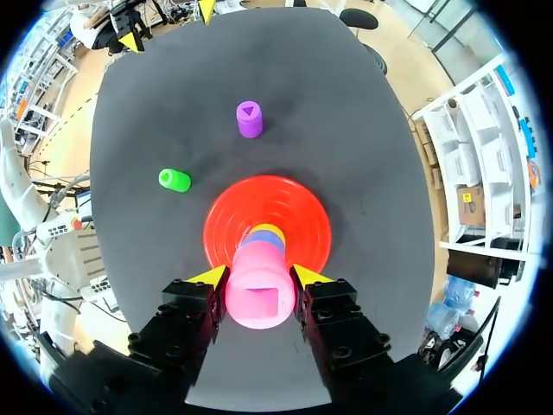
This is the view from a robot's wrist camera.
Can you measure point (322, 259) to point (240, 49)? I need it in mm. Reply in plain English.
The distance from point (322, 259) to point (240, 49) is 396 millimetres.
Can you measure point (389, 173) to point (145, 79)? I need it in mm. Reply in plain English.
The distance from point (389, 173) to point (145, 79) is 510 millimetres.
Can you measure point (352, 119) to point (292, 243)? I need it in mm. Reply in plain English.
The distance from point (352, 119) to point (292, 243) is 220 millimetres.
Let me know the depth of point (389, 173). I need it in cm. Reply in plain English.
Seen from the camera, point (389, 173) lies at a depth of 25.2 centimetres.
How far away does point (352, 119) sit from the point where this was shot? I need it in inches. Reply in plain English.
Point (352, 119) is at a depth of 10.1 inches.
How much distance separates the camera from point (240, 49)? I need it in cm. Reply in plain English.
The depth of point (240, 49) is 26.2 centimetres.
